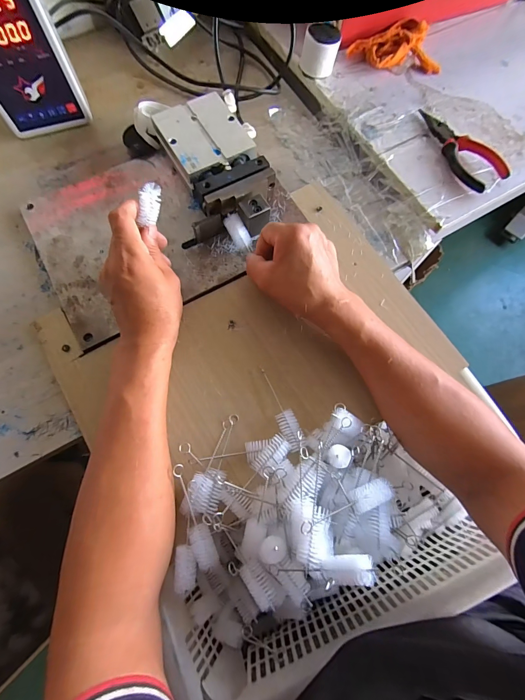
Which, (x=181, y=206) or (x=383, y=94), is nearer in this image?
(x=181, y=206)

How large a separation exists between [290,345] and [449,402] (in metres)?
0.170

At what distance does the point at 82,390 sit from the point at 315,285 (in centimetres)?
27.4

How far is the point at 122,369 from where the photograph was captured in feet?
1.053

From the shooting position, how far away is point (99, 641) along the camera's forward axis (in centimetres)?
23.4

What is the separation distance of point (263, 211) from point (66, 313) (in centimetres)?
26.1

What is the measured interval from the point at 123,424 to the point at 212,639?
0.872ft

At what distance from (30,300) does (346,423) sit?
39.8 centimetres

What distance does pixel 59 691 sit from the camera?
22.0 centimetres

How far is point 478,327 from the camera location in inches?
49.37

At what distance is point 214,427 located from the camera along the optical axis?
35.3 cm

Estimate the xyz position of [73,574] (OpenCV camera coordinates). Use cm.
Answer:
(-14.8, 17.6, 25.5)

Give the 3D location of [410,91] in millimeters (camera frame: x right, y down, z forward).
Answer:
(233, -406, 511)

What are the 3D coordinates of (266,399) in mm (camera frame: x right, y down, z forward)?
(4, 55, 360)

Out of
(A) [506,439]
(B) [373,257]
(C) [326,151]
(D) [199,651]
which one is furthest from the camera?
(C) [326,151]

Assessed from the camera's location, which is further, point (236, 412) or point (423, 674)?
point (236, 412)

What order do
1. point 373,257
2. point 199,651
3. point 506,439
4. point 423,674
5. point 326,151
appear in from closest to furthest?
point 423,674 < point 506,439 < point 199,651 < point 373,257 < point 326,151

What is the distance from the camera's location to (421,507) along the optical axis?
391mm

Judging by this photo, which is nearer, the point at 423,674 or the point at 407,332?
the point at 423,674

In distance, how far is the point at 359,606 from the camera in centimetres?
34.2

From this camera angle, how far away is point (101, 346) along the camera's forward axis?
1.227ft

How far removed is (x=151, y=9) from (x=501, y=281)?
1470 millimetres

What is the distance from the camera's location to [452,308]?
1.280 m
